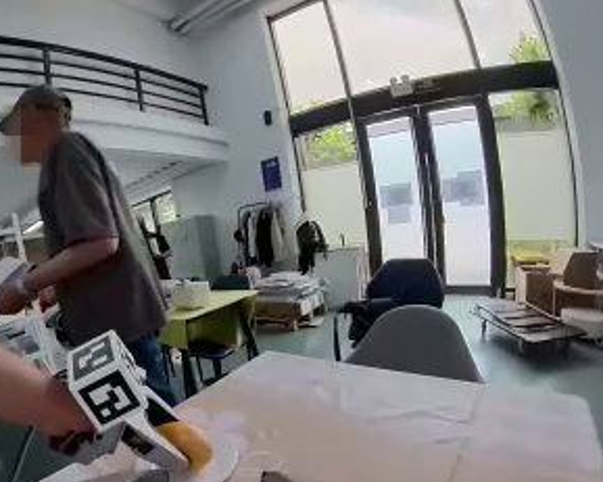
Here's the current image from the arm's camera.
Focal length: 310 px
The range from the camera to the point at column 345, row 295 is 4.3 m.
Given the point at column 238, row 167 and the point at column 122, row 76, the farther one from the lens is the point at column 238, row 167.
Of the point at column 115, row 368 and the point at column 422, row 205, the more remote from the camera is the point at column 422, row 205.
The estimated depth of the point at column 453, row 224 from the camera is 4.1 m.
